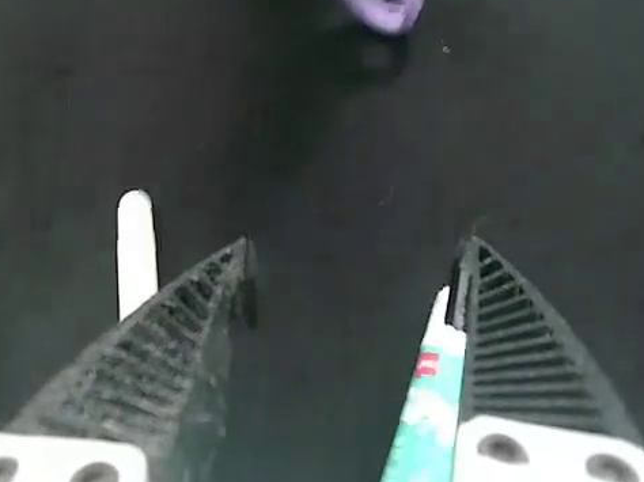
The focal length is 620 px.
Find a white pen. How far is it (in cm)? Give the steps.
Location: (135, 245)
Endpoints: (115, 255), (156, 254)
Span in the image = √((156 − 115)² + (255 − 254)²) = 41 px
Physical span ≈ 1.4 cm
Depth = focal length × physical span / span in the image = 620 × 1.4 / 41 = 21.2 cm
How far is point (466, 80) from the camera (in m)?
0.272
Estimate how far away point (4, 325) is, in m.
0.205
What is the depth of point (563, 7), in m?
0.299
